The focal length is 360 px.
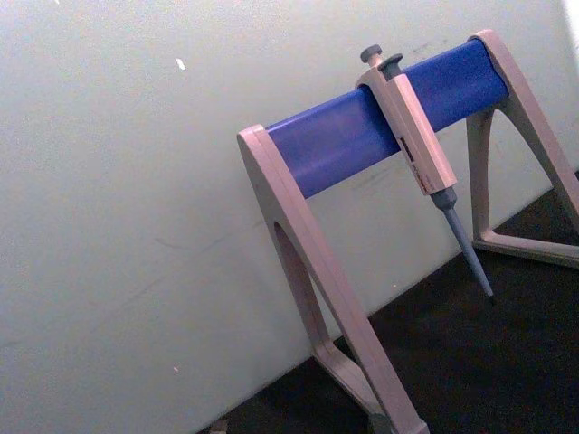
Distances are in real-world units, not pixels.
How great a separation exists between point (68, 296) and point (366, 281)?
0.324m

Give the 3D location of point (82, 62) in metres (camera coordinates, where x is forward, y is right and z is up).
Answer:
(0.307, -0.181, 0.130)

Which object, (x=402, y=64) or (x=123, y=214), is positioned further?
(x=402, y=64)

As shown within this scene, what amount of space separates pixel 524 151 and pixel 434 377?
1.162ft

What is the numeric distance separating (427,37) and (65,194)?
424 millimetres

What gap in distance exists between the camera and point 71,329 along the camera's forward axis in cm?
34.3

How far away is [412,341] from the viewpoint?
0.327 meters

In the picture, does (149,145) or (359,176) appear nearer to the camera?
(149,145)

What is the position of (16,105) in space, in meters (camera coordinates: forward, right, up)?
(0.297, -0.230, 0.089)

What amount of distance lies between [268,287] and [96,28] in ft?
0.984

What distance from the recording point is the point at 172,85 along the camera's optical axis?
33.5cm

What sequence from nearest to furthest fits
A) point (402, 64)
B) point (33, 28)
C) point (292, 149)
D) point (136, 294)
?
point (292, 149) < point (33, 28) < point (136, 294) < point (402, 64)

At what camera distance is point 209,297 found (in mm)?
384

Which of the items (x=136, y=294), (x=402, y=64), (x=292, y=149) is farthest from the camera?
(x=402, y=64)

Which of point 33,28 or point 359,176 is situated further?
point 359,176

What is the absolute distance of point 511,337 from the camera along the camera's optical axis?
0.282 meters

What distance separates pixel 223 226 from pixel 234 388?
0.631 ft

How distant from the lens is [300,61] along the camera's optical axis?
1.222 feet

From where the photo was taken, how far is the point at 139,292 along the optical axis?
359 millimetres

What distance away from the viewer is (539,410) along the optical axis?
223 mm

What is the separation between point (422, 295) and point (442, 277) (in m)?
0.037

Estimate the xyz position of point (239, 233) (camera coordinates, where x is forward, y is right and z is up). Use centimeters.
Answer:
(38.3, -5.5, -2.4)

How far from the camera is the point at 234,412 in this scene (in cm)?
36.3
